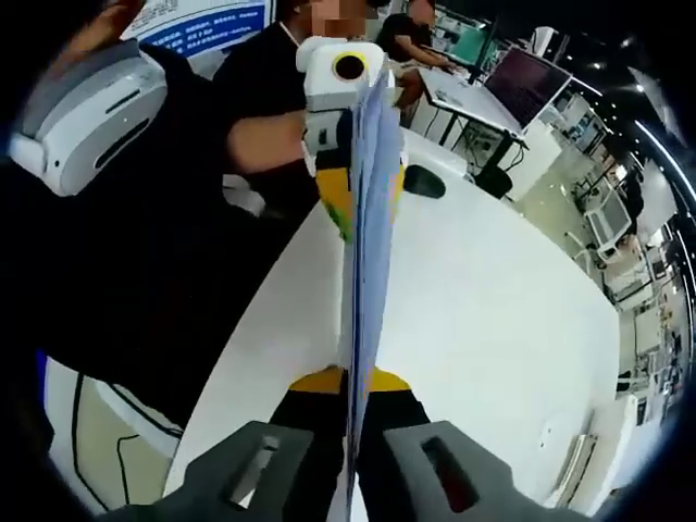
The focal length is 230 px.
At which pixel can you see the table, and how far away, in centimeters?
(489, 326), 31.1 centimeters

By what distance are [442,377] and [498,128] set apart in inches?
21.13

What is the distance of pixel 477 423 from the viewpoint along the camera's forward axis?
0.782 ft

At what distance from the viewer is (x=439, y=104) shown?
0.375 metres

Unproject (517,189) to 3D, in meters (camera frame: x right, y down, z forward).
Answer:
(1.483, -0.658, 1.539)

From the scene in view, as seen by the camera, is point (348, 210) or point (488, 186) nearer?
point (348, 210)

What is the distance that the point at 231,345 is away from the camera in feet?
0.817

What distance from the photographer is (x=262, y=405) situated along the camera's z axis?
0.733 ft

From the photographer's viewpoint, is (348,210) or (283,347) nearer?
(348,210)

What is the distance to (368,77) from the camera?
133 millimetres

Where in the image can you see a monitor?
(524, 78)

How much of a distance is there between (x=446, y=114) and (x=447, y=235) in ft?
4.838

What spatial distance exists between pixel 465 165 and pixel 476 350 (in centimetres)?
42.9

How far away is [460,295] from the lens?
328mm

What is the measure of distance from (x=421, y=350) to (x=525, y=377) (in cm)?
23.1

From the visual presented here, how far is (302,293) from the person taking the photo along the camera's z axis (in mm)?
295

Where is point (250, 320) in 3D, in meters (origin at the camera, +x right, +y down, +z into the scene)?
(-0.125, 0.071, 0.268)

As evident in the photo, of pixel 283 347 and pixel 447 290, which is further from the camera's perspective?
pixel 447 290

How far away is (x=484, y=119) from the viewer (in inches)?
14.84
